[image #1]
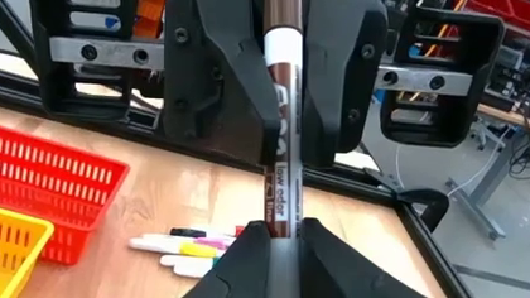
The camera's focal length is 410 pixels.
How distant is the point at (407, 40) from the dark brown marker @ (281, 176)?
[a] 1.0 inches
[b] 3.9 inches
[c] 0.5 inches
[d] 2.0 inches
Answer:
b
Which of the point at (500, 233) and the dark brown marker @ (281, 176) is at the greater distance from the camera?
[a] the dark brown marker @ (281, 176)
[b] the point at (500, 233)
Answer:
b
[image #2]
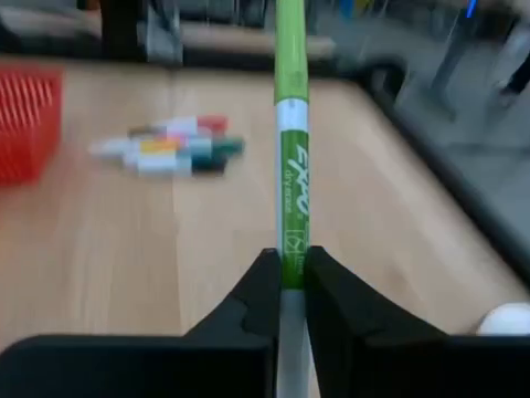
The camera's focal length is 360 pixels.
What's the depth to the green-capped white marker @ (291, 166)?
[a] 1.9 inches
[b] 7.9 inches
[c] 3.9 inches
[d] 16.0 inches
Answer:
c
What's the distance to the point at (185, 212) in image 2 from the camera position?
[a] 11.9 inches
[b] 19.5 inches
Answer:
a
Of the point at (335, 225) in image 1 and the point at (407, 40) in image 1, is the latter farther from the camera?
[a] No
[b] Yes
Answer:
a
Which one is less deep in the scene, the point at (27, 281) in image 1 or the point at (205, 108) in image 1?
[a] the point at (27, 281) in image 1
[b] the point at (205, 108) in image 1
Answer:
b
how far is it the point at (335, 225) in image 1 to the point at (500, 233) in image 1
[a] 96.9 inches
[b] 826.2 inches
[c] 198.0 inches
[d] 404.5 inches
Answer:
a
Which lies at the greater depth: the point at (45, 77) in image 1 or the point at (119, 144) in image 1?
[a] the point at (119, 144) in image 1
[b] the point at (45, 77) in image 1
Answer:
a
